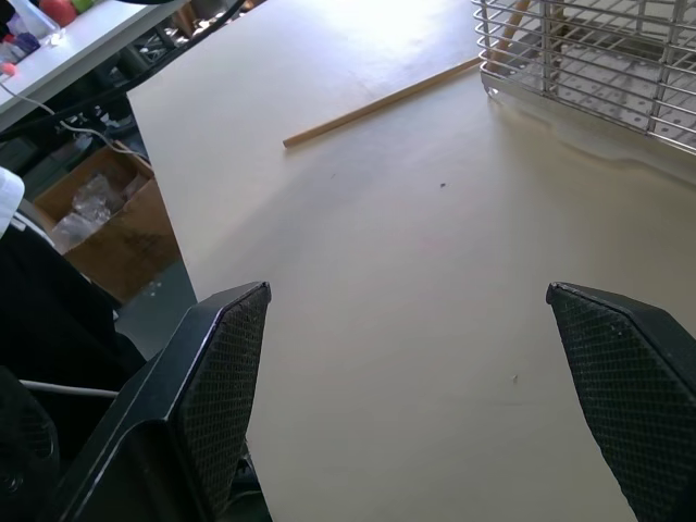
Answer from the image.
Comparing how far point column 631, row 350 and the cardboard box at column 97, row 212 are from the camera, the farther is the cardboard box at column 97, row 212.
Along the camera's viewing axis, point column 213, row 460 is 0.065 m out.
From the lens, point column 119, row 195 is about 1.321 m away.
Point column 459, row 137 is at a depth of 0.327 m.
